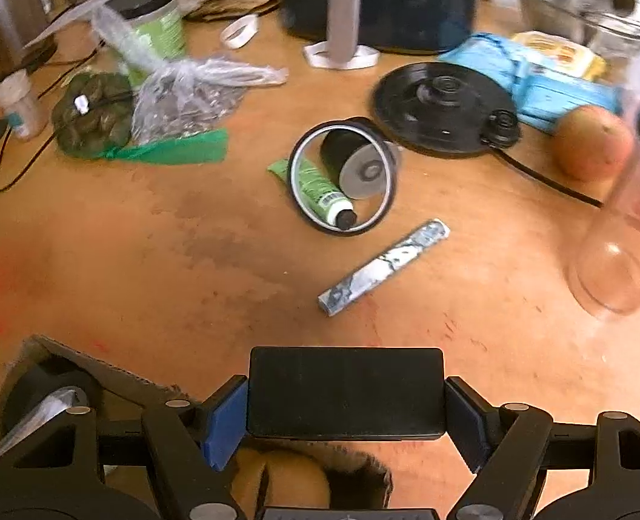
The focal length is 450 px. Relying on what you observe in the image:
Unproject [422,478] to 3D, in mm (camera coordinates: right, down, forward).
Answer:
(62, 135, 253)

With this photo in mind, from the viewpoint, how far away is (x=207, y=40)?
568mm

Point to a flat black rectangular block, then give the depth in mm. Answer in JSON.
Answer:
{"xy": [345, 390], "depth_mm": 128}

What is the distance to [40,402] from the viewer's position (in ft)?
0.699

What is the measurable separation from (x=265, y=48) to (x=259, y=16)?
0.111 metres

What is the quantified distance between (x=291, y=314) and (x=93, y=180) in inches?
10.32

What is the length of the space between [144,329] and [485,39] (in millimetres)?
499

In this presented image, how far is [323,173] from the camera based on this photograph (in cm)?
38.8

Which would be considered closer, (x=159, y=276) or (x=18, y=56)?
(x=159, y=276)

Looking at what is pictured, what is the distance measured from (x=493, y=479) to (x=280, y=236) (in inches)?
12.25

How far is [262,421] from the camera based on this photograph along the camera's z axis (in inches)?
4.90

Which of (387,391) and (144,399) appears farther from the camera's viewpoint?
(144,399)

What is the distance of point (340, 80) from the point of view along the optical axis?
48.8cm

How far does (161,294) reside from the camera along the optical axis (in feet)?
1.114

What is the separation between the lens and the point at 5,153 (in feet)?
1.541

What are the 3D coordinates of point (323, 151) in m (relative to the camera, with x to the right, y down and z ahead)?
(0.003, -0.088, 0.363)

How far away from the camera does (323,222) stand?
353 millimetres

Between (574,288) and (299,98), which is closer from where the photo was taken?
(574,288)
